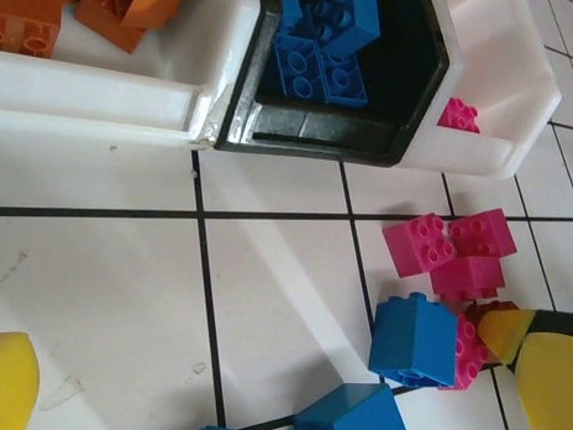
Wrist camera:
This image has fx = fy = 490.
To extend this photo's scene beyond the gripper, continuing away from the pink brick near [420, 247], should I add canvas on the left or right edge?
Left
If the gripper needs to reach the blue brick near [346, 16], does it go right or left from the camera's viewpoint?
Right
